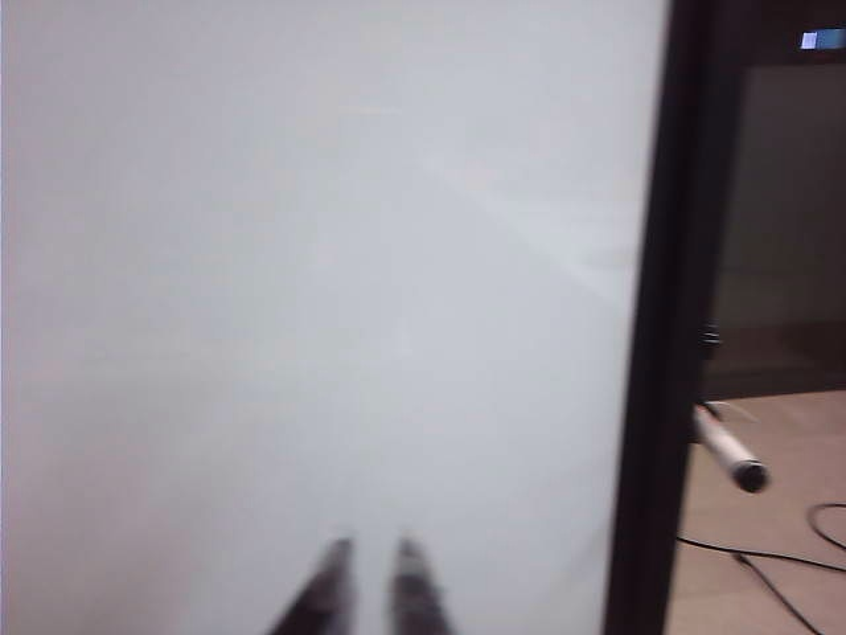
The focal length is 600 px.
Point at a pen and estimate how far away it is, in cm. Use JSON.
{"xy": [727, 451], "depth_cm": 31.9}
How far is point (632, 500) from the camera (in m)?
0.363
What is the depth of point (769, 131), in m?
2.185
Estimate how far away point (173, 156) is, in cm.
28.7
